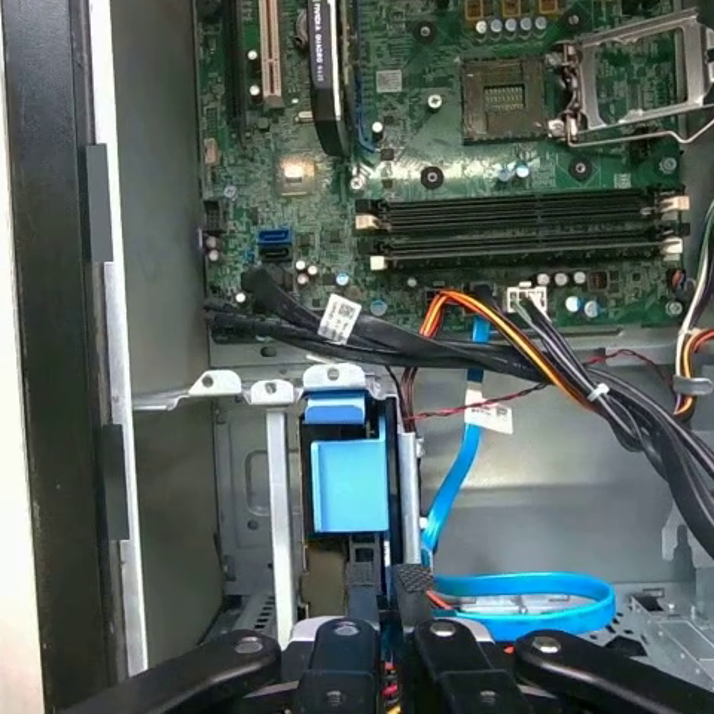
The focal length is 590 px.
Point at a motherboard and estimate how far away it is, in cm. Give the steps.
Location: (390, 162)
Opposite edges: (204, 164), (682, 164)
Span in pixels = 682 - 204 = 478 px
True span ≈ 24.2 cm
Depth = focal length · true span / span in pixels = 590 · 24.2 / 478 = 29.9 cm
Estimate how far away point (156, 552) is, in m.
0.228
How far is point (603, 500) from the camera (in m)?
0.318
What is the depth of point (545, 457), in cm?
32.0
